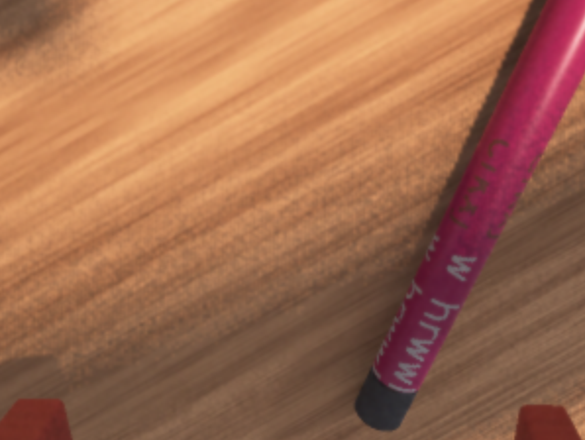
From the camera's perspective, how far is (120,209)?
0.439 ft

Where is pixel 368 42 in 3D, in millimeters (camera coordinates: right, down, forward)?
(15, -35, 127)

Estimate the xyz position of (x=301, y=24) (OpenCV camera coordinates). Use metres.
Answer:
(0.002, -0.037, 0.123)

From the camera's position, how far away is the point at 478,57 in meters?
0.132

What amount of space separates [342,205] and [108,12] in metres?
0.059

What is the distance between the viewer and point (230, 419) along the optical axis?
0.165 meters

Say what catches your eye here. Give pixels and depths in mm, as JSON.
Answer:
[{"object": "marker", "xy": [511, 148], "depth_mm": 129}]

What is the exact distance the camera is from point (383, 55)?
129mm

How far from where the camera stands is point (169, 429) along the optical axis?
0.163 metres

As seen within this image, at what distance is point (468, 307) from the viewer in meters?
0.163

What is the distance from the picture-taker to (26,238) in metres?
0.133

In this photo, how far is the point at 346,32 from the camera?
12.5 cm
